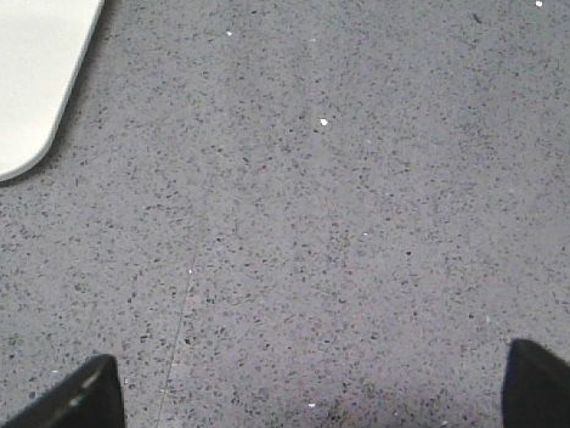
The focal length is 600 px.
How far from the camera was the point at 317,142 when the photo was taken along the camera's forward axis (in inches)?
14.67

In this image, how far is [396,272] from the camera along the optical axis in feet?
1.077

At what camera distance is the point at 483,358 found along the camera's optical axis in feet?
1.001

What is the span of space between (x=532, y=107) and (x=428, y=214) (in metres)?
0.116

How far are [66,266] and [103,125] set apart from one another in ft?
0.314

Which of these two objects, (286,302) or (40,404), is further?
(286,302)

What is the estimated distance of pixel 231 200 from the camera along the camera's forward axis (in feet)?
1.144

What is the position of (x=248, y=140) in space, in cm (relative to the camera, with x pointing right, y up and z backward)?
(-2.2, 4.5, -37.1)

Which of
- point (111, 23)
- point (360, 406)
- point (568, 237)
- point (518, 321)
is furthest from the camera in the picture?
point (111, 23)

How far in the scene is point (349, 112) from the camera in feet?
1.267

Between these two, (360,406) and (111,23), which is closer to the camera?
(360,406)

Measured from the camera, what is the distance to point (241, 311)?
31.4 centimetres

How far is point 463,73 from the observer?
40.7cm

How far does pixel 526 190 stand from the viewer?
1.179 ft

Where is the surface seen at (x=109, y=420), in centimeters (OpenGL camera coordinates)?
(-3.0, -3.5, -10.4)

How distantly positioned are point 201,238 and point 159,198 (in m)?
0.036

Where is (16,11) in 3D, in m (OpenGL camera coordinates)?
(-0.181, 0.136, -0.418)

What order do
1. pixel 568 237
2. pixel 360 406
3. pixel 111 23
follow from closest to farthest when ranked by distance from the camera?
pixel 360 406 → pixel 568 237 → pixel 111 23

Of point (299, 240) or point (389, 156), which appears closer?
point (299, 240)

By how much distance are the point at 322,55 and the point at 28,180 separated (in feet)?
0.665

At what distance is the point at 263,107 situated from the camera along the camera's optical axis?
385 mm

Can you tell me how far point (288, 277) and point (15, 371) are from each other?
0.464 feet

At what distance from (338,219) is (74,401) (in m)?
0.260
